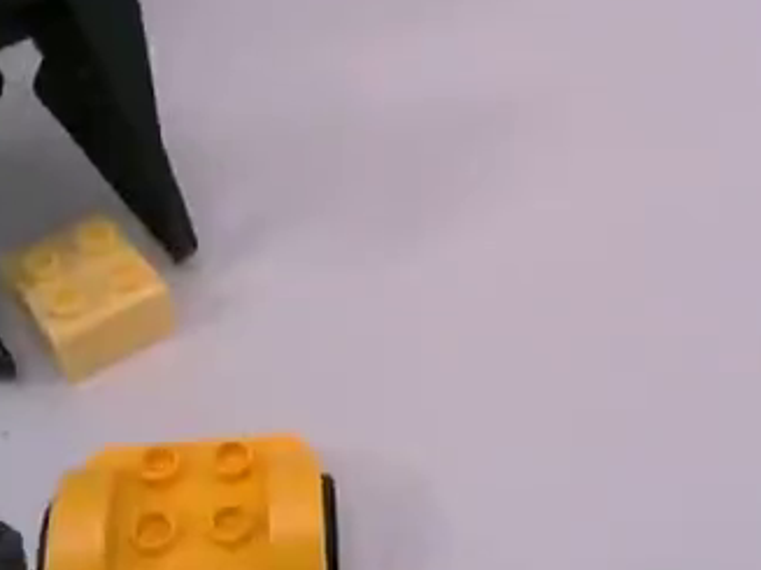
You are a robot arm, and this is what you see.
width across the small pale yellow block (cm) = 3
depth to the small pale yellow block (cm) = 24
